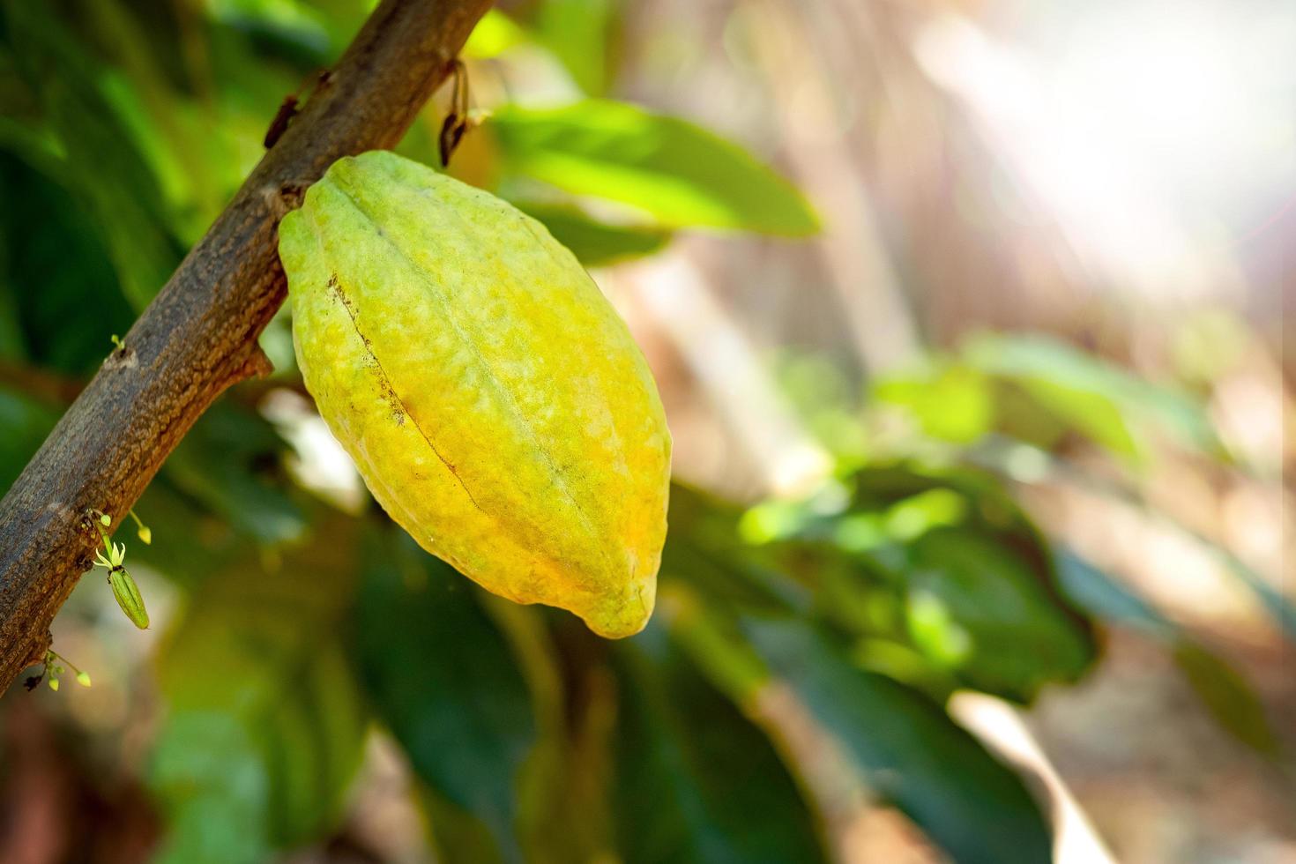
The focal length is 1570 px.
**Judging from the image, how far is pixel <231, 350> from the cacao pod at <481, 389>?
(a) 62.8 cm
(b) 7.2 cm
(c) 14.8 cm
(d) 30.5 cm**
b

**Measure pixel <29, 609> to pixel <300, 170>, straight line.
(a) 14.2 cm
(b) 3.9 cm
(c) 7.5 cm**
a

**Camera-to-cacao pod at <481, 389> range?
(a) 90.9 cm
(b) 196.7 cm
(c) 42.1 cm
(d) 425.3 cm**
c

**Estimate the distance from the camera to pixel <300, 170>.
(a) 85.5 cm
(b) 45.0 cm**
b

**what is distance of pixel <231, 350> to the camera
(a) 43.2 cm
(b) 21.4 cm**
a

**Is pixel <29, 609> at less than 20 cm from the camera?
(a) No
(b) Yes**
a

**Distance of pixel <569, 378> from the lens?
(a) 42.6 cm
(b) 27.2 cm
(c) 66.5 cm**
a

